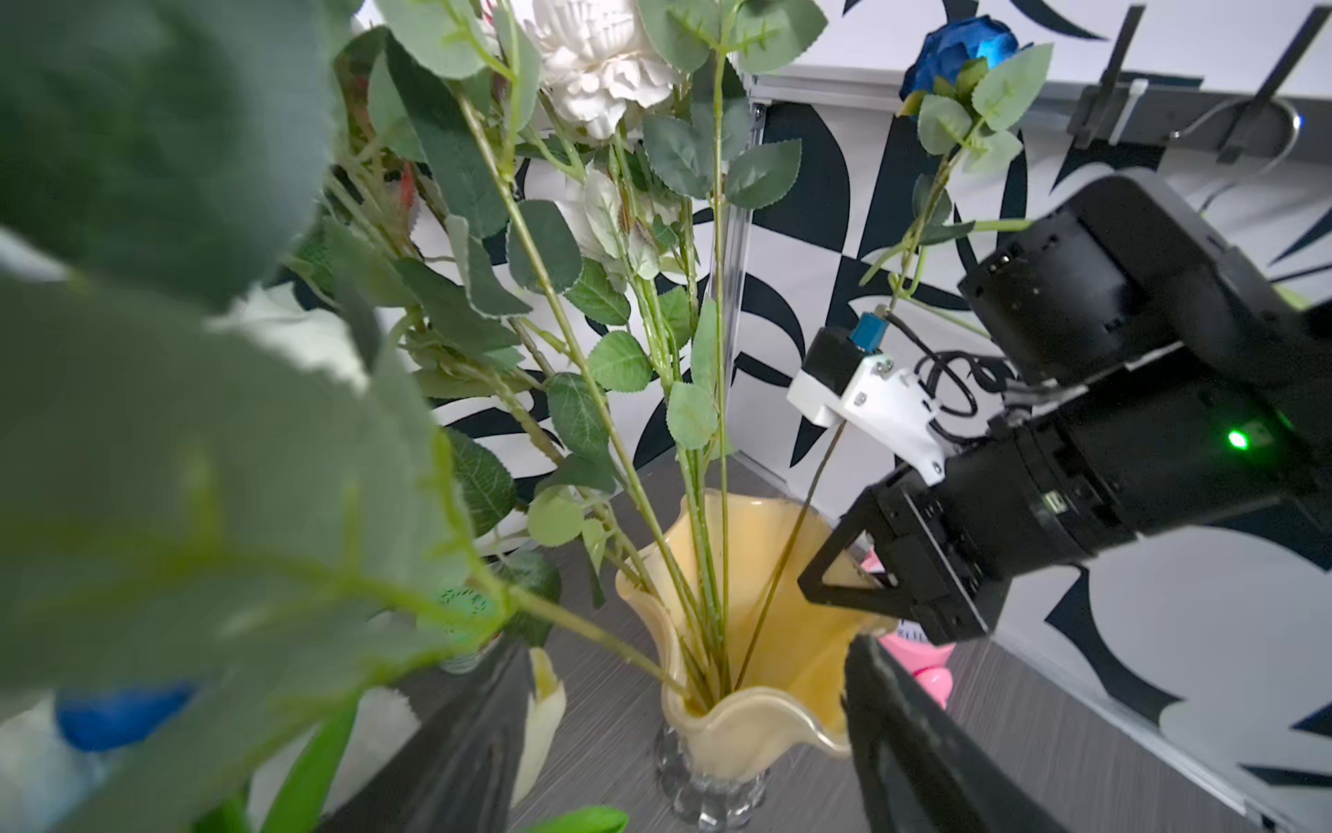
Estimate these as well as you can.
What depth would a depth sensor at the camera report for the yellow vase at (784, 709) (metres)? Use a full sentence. Along the camera's viewing axis, the yellow vase at (784, 709) is 0.209m out.
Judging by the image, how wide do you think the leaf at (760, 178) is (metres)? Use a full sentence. The span of the leaf at (760, 178) from edge to edge is 0.035m.
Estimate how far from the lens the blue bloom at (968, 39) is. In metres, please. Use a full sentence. The distance between the camera and the blue bloom at (968, 39) comes out to 0.288m.
